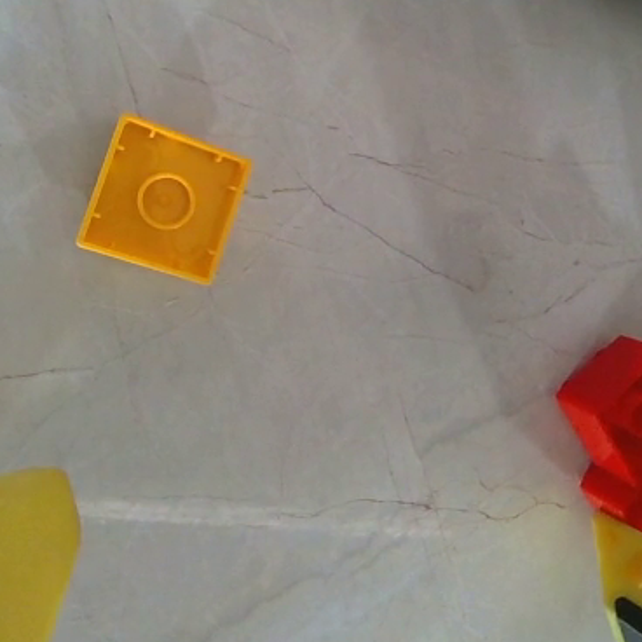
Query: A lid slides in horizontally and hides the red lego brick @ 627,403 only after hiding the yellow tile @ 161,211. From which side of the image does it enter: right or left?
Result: left
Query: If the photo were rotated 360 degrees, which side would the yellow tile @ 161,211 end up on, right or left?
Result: left
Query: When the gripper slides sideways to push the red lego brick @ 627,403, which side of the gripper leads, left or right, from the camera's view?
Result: right
